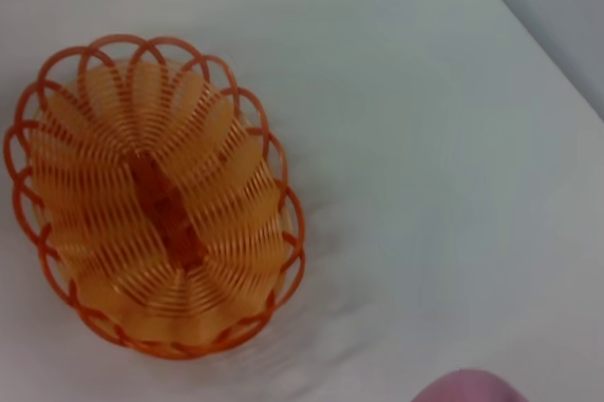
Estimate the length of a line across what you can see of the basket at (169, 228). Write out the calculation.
Physical size ≈ 13.6 cm
Opposite edges: (29, 236), (283, 156)
Size in the image = √((283 - 29)² + (236 - 156)²) = 266 px
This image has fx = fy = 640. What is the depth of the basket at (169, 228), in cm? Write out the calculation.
Distance from the camera = focal length × physical size / size in the image = 640 × 13.6 / 266 = 32.7 cm
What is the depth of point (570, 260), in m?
0.360
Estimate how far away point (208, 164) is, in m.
0.344
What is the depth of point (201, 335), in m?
0.295
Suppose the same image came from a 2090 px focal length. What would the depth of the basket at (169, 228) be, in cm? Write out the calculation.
Distance from the camera = focal length × physical size / size in the image = 2090 × 13.6 / 266 = 106.9 cm
